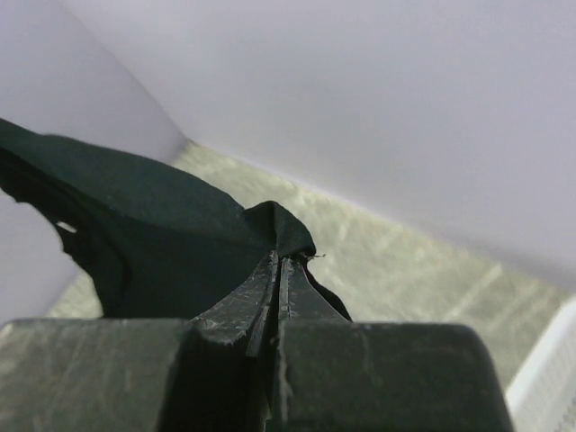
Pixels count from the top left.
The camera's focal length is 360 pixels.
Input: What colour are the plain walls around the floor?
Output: Pale greyish lavender
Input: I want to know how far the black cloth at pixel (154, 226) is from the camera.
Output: 19.5 cm
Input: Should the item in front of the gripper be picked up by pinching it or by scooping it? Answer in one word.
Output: Pinching
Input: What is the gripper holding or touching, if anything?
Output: A piece of dark fabric
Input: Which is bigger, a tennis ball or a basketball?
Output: A basketball is bigger than a tennis ball.
